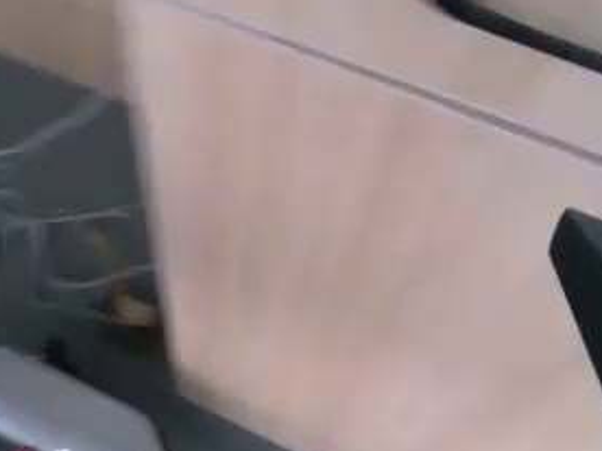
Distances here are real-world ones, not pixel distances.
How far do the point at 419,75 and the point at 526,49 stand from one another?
0.191 ft

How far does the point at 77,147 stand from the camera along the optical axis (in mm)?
1231

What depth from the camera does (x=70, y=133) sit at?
4.069ft

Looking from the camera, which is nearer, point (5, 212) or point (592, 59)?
point (592, 59)

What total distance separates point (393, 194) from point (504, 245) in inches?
3.15

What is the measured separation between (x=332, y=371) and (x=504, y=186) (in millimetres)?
381

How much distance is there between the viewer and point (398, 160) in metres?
0.454

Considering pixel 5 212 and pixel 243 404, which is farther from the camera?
pixel 5 212

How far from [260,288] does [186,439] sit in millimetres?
451

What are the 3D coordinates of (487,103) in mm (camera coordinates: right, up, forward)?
(94, 62, 380)

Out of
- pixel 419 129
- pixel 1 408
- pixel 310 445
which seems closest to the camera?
pixel 419 129

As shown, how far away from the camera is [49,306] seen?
3.660 feet

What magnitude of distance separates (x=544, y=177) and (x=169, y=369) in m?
0.773

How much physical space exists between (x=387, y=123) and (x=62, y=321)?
83.0 centimetres

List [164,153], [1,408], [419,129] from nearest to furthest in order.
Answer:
[419,129] → [164,153] → [1,408]

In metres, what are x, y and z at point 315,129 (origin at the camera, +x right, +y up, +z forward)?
(0.008, 0.060, 0.456)

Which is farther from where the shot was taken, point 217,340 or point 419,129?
point 217,340

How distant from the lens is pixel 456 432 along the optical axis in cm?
75.4

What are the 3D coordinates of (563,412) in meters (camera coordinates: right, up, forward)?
(0.225, -0.163, 0.631)

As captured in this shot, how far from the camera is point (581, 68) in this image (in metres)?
0.338

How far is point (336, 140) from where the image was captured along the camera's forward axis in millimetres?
460

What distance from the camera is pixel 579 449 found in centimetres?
67.3

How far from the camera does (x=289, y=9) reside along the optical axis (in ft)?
1.228
